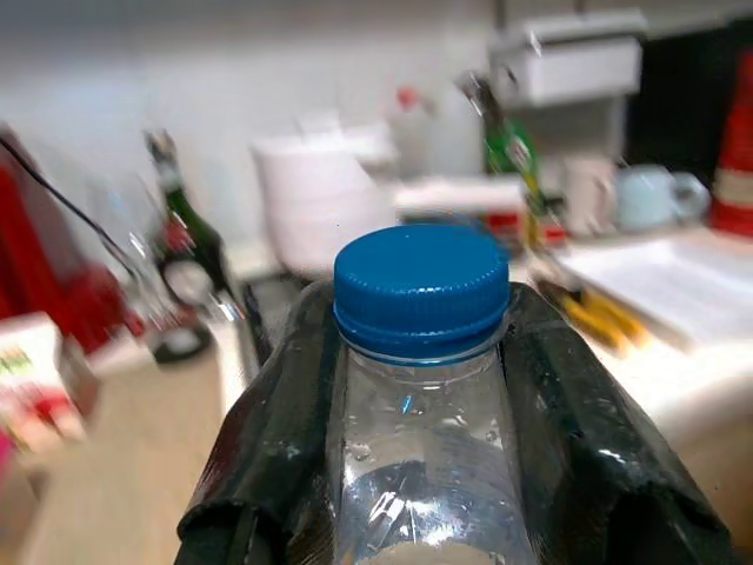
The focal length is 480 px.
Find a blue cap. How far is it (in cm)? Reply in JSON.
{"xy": [421, 291], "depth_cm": 6.7}
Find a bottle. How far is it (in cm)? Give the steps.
Location: (186, 246)
Endpoints: (165, 132), (199, 305)
Apparent size = sqrt((199 - 165)^2 + (305 - 132)^2) = 176 px
True size ≈ 25.1 cm
Depth = focal length * true size / apparent size = 480 * 25.1 / 176 = 68.5 cm
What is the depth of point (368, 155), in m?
0.569
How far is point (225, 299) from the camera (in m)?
0.669
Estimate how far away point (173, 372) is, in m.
0.526
